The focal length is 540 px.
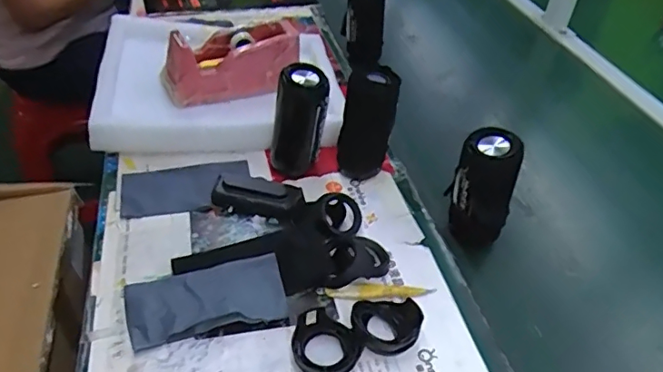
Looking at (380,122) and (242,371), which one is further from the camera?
(380,122)

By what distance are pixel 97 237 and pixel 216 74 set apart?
296mm

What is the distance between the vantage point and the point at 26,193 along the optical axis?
0.77 m

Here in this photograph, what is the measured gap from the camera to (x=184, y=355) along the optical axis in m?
0.51

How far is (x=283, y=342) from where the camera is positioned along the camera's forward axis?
531 millimetres

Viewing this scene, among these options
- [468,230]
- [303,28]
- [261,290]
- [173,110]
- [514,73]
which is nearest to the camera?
[261,290]

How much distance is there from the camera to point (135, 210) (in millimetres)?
657

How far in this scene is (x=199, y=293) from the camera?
0.56m

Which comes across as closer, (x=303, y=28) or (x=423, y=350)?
(x=423, y=350)

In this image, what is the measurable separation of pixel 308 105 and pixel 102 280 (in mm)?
302

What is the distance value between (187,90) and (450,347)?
20.30 inches

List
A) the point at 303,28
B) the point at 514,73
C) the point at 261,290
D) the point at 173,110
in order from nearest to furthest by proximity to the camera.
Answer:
the point at 261,290
the point at 173,110
the point at 303,28
the point at 514,73

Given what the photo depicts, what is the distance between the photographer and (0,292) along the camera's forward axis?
87.0cm

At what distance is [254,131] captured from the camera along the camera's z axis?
758 millimetres

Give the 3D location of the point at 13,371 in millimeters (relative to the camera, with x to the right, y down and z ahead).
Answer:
(-566, 331, 958)

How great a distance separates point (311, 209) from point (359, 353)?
0.21 metres

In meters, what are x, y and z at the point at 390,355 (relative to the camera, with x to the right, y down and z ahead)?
(0.057, 0.165, 0.525)

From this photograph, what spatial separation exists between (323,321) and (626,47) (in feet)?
4.25

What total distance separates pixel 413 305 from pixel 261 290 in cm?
16.2

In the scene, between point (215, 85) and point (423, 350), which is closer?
point (423, 350)

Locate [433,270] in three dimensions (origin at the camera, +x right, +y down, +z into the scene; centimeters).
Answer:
(11.6, 9.6, 61.1)

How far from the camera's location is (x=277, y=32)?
2.760ft

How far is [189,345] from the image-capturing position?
52.2cm
